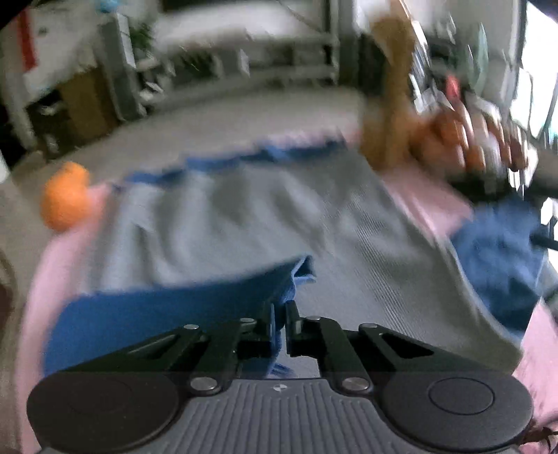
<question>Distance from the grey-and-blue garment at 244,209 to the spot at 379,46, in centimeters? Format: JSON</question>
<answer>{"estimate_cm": 28.5}</answer>
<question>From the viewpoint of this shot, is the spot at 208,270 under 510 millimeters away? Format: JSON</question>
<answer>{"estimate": true}</answer>
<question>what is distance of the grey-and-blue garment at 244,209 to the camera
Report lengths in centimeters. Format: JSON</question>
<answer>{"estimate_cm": 32.3}</answer>
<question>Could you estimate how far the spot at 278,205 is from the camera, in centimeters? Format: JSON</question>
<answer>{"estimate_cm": 32.5}</answer>
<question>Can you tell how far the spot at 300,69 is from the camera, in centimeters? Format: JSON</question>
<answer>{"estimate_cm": 180.8}</answer>
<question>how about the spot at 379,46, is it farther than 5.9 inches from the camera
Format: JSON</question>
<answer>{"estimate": true}</answer>
